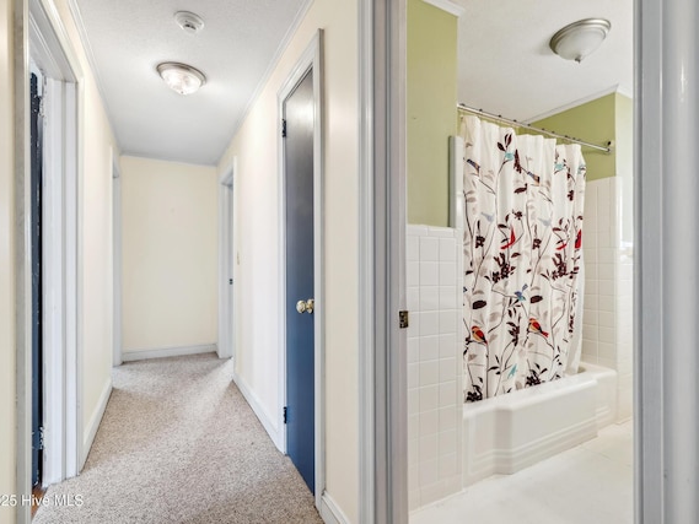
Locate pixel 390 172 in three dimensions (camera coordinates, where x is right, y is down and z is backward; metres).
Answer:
(0.15, -0.33, -1.29)

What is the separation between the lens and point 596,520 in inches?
60.8

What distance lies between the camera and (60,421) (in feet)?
6.26

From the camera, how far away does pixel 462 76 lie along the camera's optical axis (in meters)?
2.43

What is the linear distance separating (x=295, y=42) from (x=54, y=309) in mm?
1869

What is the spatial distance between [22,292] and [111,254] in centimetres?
228

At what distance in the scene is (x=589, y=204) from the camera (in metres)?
2.67

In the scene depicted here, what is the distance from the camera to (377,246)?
4.24ft

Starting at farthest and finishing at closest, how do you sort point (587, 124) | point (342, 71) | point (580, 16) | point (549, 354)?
1. point (587, 124)
2. point (549, 354)
3. point (580, 16)
4. point (342, 71)

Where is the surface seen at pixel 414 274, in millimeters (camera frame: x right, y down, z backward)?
(302, 56, -1621)

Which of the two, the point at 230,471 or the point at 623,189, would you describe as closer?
the point at 230,471

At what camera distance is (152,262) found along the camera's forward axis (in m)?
4.30

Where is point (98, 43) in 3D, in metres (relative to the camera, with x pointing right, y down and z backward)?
(-1.41, -1.24, -2.09)

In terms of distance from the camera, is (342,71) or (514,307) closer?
(342,71)

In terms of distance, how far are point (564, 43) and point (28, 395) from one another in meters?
2.87

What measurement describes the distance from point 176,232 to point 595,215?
4.31m

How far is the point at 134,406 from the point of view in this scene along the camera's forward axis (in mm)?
2842

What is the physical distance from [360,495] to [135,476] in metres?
1.36

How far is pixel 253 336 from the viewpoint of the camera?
2850 millimetres

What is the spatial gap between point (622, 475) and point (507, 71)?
8.21 feet

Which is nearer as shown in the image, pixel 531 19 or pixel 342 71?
pixel 342 71

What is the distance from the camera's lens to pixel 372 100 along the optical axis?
4.18ft

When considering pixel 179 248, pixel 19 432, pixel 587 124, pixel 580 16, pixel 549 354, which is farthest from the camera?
pixel 179 248
